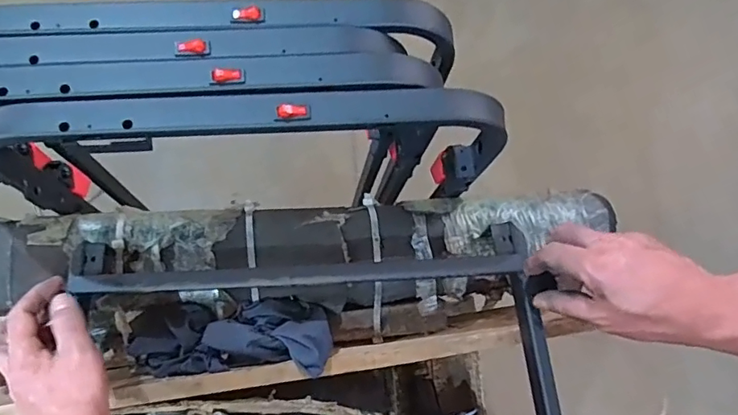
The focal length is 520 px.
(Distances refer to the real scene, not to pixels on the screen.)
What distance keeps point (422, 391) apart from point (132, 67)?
559 mm

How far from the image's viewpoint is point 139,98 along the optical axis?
418 mm

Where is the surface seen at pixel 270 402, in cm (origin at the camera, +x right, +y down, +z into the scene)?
(-11.0, 21.6, 54.6)

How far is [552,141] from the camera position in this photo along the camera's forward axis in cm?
200.3

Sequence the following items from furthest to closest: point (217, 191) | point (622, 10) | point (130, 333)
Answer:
point (622, 10) > point (217, 191) > point (130, 333)

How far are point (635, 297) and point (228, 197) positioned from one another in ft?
4.138

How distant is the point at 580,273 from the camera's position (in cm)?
45.7

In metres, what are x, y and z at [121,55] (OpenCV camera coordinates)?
(-0.210, -0.128, 0.431)

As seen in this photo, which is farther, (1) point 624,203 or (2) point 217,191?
(1) point 624,203

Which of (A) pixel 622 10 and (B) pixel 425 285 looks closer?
(B) pixel 425 285

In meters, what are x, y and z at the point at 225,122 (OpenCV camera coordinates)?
(-0.118, -0.068, 0.419)

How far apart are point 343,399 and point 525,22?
5.324ft

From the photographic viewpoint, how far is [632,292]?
43.9 centimetres

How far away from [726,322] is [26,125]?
569mm

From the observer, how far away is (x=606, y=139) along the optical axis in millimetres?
1942

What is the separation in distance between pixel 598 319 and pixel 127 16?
49.0cm

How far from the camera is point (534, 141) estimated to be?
2.034 meters

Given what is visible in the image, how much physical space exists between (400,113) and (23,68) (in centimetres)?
31.6

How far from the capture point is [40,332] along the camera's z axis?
428 millimetres

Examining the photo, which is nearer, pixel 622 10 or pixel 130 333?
pixel 130 333

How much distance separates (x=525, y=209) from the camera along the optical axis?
24.90 inches

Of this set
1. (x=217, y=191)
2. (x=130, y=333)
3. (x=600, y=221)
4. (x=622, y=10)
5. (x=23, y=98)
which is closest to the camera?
(x=23, y=98)

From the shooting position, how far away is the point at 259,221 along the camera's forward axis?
590mm
